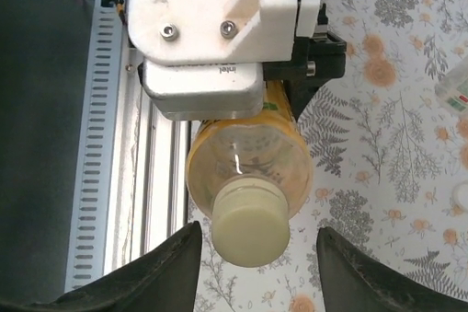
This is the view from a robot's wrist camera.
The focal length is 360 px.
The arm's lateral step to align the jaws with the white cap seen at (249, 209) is 0.3 cm to the left.
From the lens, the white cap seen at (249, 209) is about 13.0 cm away.
